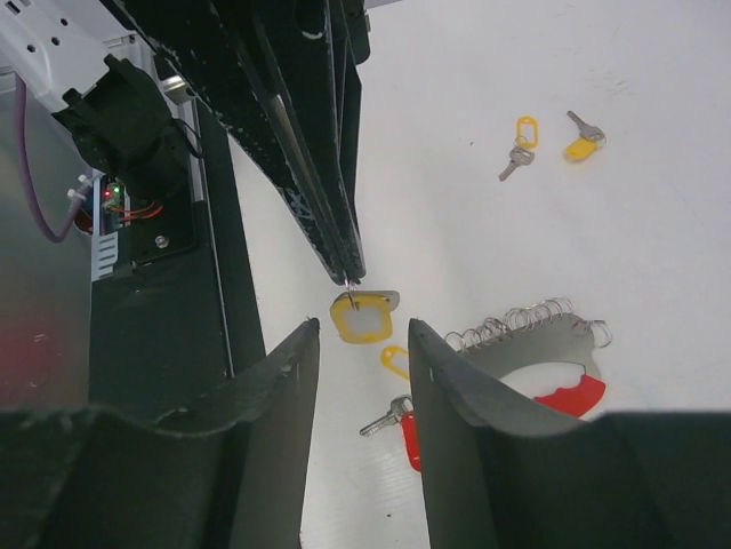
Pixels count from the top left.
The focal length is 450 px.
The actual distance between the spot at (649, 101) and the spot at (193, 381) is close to 22.9 inches.
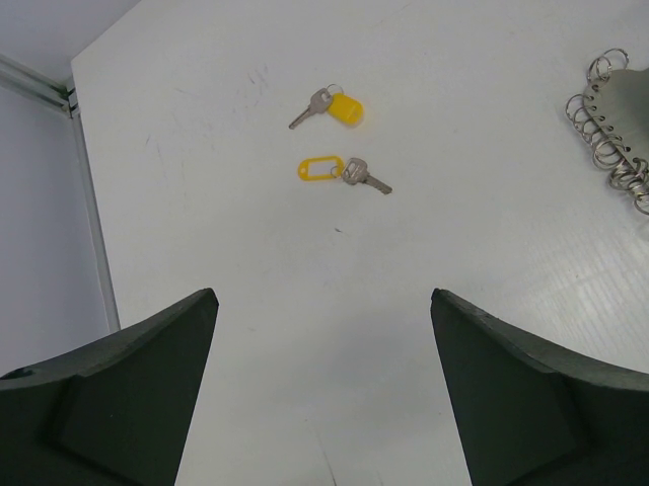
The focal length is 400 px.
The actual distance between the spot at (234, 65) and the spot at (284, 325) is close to 11.8 inches.
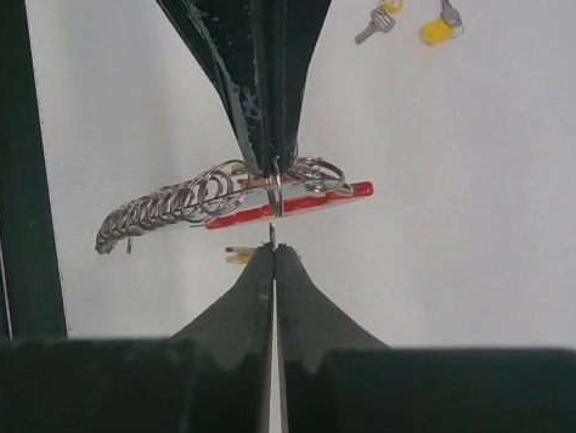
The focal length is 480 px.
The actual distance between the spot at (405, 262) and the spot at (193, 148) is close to 8.5 inches.
